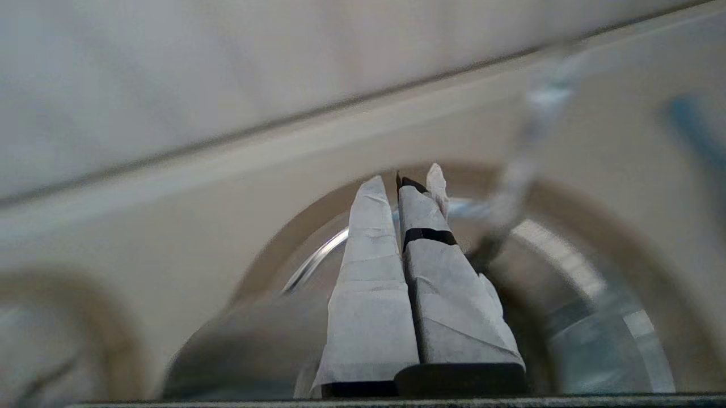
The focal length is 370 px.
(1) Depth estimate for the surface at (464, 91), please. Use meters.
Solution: 0.305 m.
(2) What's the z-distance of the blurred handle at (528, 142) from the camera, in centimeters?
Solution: I'd estimate 28.6 cm.
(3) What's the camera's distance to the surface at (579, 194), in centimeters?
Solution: Close to 26.3 cm.
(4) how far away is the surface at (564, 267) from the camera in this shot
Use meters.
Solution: Looks like 0.237 m.
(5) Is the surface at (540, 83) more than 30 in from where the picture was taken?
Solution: No.
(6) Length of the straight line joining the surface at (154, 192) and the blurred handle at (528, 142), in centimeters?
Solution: My estimate is 31.7 cm.
